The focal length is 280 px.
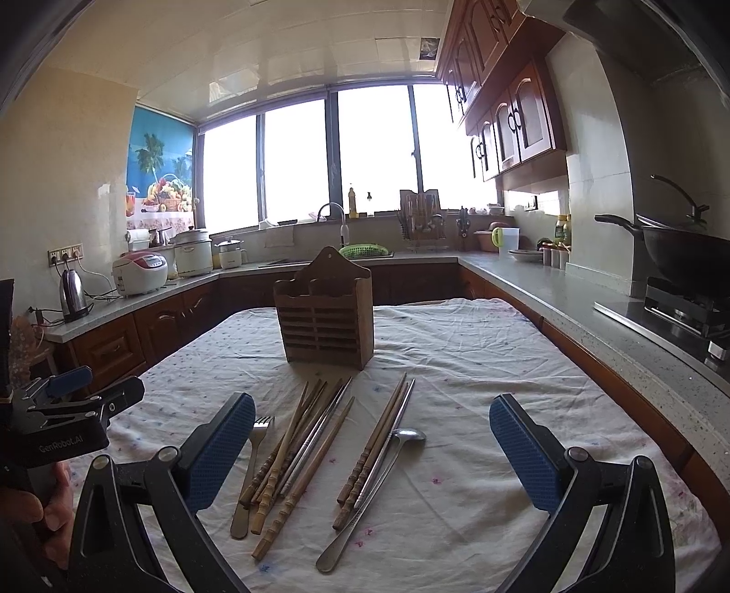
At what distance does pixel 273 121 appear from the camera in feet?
6.321

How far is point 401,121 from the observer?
6.063ft

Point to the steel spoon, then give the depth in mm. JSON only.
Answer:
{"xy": [374, 484], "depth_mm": 210}

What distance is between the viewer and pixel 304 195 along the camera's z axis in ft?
6.875

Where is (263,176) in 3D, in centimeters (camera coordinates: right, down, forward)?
(-90.7, -116.2, 207.0)

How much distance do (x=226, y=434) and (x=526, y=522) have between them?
0.213m

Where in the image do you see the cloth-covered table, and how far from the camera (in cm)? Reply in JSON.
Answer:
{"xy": [479, 365], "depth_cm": 39.9}

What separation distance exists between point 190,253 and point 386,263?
4.007ft

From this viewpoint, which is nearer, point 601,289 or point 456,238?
point 601,289

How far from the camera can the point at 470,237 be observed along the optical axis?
1761 mm

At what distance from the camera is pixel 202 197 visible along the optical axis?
6.995 feet

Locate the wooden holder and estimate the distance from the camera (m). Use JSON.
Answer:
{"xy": [326, 319], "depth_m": 0.420}

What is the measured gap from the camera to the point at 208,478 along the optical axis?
6.3 cm

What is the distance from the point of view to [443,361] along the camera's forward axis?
42.1 centimetres

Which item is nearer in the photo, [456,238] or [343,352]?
[343,352]

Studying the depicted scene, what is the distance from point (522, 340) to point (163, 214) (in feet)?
8.005

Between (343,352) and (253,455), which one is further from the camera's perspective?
(343,352)

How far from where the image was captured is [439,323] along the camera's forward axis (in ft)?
1.933

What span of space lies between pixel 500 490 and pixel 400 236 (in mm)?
1845

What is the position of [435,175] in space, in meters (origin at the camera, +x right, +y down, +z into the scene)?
(0.502, -1.057, 1.948)
